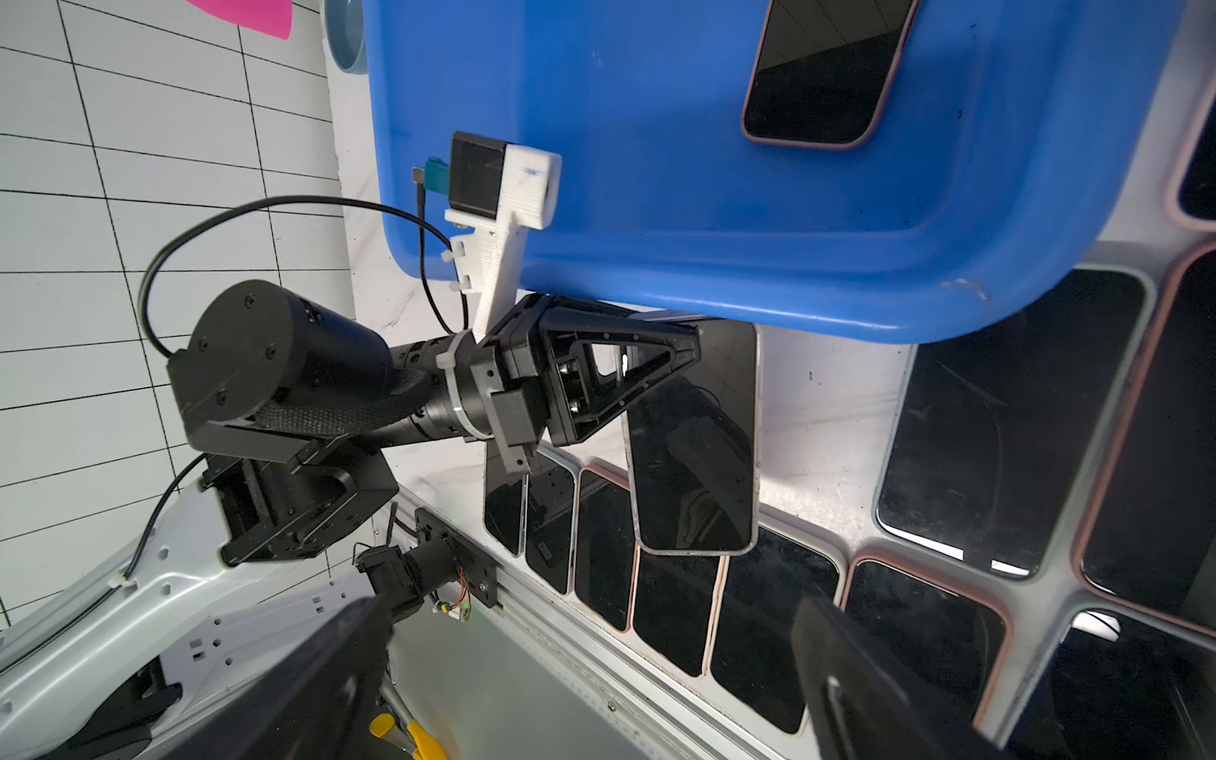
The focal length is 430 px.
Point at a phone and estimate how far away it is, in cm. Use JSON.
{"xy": [829, 43], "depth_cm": 22.5}
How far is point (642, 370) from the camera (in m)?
0.208
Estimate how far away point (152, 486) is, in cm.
59.6
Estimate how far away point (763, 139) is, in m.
0.256
